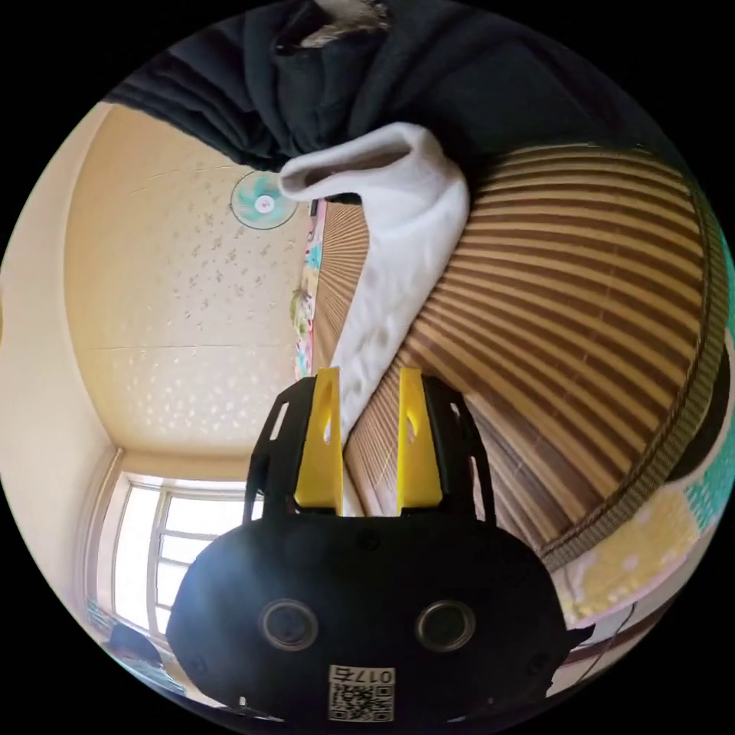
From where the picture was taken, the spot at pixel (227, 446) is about 6.8 ft away.
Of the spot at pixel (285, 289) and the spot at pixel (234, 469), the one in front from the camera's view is the spot at pixel (285, 289).
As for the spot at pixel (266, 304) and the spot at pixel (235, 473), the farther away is the spot at pixel (235, 473).
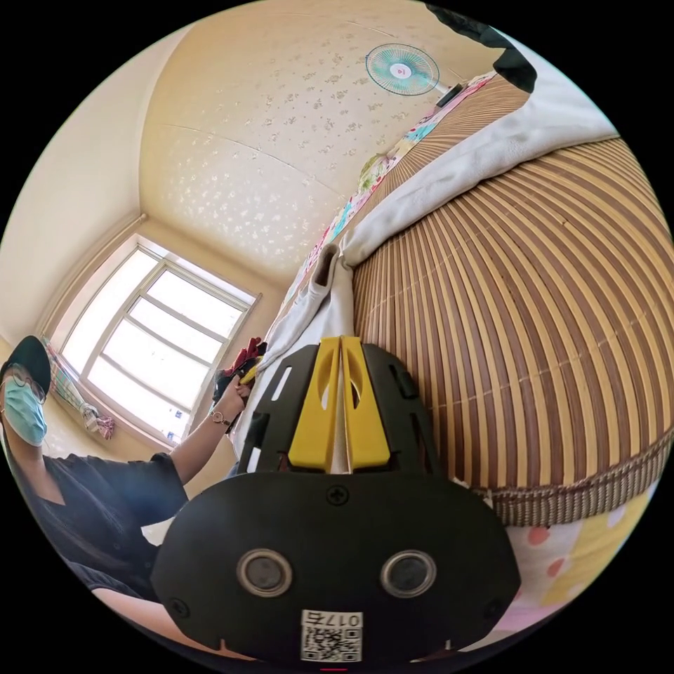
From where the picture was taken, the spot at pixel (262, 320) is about 7.3 ft away.
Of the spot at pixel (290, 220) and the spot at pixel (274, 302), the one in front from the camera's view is the spot at pixel (290, 220).
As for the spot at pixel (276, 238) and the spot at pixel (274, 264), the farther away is the spot at pixel (274, 264).
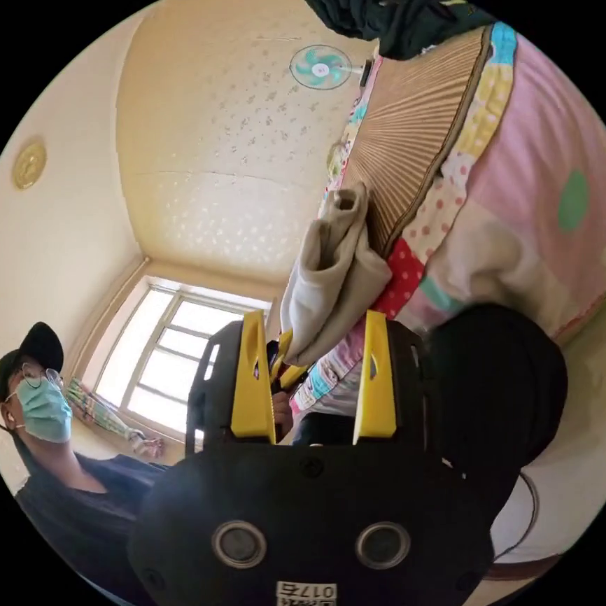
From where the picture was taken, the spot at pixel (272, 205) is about 6.2 ft away.
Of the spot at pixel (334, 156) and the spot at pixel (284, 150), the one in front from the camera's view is the spot at pixel (334, 156).
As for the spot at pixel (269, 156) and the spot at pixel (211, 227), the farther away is the spot at pixel (211, 227).
